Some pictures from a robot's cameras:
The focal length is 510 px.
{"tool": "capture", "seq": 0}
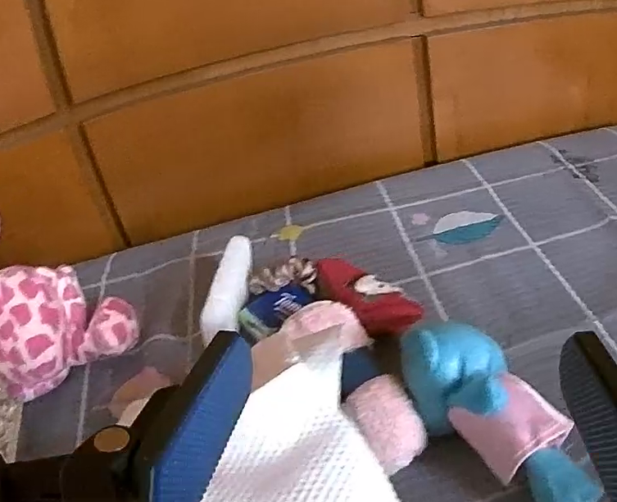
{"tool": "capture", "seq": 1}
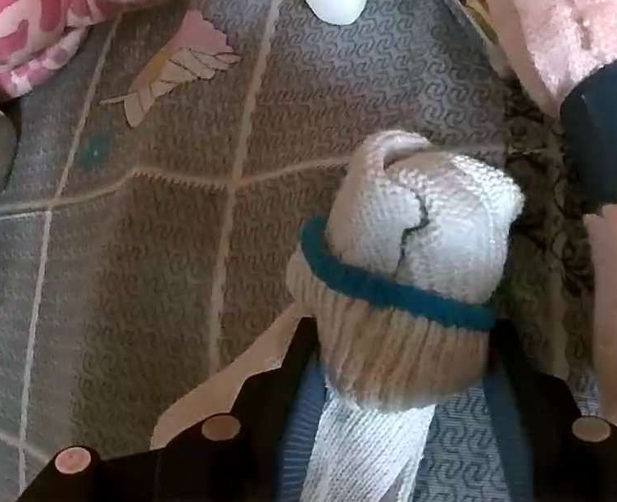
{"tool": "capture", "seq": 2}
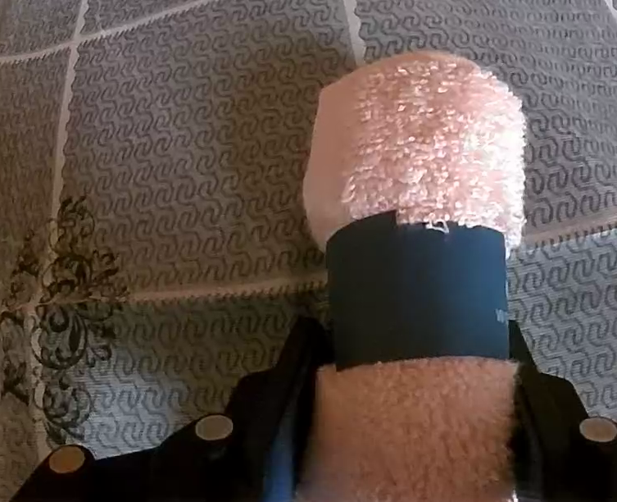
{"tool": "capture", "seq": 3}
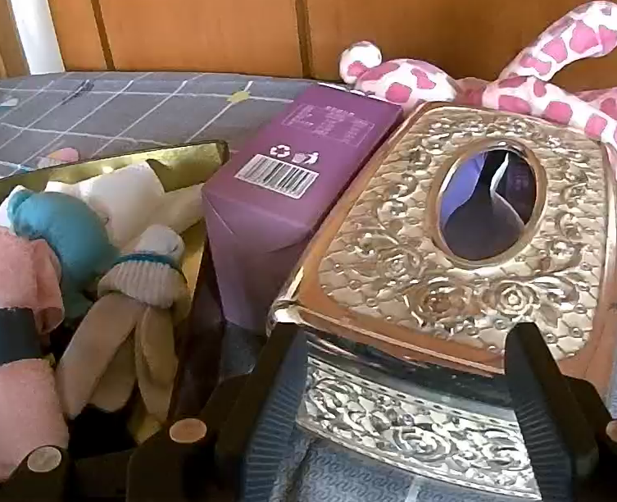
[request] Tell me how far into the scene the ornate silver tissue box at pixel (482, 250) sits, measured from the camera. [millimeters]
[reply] 171
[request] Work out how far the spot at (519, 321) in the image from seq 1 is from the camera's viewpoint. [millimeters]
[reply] 115
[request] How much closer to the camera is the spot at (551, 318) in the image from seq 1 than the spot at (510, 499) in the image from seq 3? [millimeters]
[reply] 68
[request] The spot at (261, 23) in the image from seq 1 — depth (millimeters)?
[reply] 184
